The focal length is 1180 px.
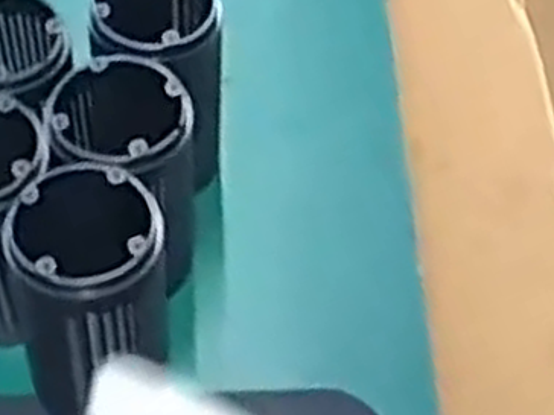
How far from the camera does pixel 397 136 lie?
0.552m

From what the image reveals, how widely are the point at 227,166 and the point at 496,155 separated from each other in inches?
5.01

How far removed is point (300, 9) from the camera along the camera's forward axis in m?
0.603

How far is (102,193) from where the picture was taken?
0.406 meters

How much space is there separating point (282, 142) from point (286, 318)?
0.096m

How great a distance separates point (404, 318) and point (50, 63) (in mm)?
177

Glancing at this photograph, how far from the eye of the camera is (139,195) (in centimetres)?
40.8

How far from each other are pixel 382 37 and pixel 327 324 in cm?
16.8

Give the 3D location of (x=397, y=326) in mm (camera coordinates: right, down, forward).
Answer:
(49, 49, 489)

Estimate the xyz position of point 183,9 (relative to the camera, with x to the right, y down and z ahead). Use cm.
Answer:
(-3.7, -7.9, 47.2)

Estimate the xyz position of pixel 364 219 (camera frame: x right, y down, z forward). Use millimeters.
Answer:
(38, 5, 525)

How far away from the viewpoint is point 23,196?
0.403 m

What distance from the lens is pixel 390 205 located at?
20.80 inches

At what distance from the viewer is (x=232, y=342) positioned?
1.626ft

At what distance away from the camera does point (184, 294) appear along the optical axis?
51.0 centimetres

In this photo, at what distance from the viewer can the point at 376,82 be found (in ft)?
1.887

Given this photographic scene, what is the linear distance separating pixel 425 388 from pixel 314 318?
0.180 ft

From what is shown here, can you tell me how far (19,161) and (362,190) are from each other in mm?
177
